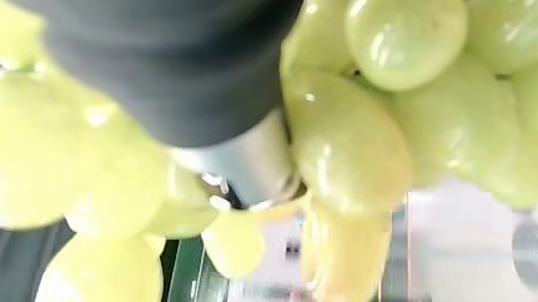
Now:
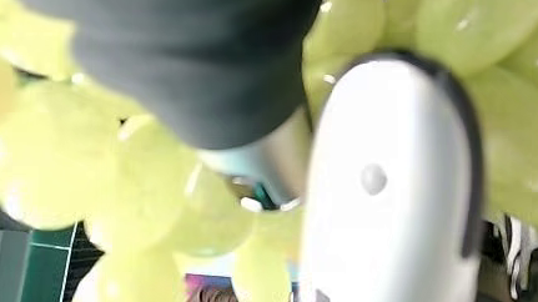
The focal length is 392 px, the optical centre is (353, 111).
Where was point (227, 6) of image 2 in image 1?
on the gripper
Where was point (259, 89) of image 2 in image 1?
on the gripper
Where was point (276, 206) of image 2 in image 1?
on the gripper
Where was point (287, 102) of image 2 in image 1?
on the gripper
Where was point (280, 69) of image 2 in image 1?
on the gripper
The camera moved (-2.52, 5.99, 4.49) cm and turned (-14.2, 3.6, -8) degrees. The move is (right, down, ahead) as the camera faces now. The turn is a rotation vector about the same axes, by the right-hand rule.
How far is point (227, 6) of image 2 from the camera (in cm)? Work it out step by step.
In image 1: it moves with the camera, so can't triangulate
Estimated depth ≈ 5.2 cm
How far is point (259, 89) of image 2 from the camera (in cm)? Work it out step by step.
In image 1: it moves with the camera, so can't triangulate
Estimated depth ≈ 6.5 cm
